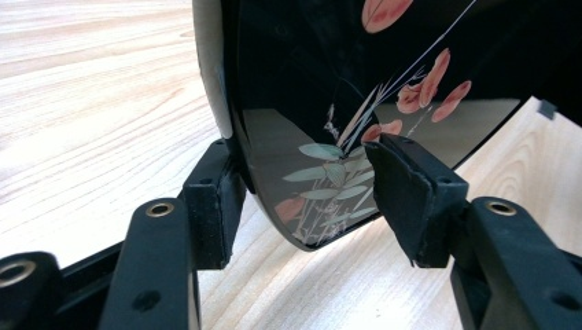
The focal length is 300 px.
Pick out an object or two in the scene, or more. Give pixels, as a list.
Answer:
- plate [309,83]

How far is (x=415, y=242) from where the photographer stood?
0.265 feet

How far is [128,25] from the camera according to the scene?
256 mm

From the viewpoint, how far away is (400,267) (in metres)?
0.186

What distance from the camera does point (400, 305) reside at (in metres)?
0.171

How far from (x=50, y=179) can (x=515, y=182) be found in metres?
0.361

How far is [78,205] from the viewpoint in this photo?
15.5cm

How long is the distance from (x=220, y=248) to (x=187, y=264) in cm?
2.3

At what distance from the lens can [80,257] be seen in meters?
0.140

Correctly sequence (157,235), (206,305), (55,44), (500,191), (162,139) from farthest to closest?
1. (500,191)
2. (55,44)
3. (162,139)
4. (206,305)
5. (157,235)

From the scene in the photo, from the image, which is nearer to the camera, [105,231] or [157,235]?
[157,235]

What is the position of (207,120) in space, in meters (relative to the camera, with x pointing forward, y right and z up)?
(0.216, -0.060, 0.033)

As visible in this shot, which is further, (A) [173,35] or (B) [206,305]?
(A) [173,35]

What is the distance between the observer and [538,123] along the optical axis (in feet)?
1.215

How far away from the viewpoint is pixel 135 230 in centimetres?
6.6

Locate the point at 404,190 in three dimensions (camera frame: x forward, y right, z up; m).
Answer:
(0.087, 0.033, -0.007)

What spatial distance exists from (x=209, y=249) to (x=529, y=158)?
0.360 metres

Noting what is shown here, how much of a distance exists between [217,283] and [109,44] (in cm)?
20.7
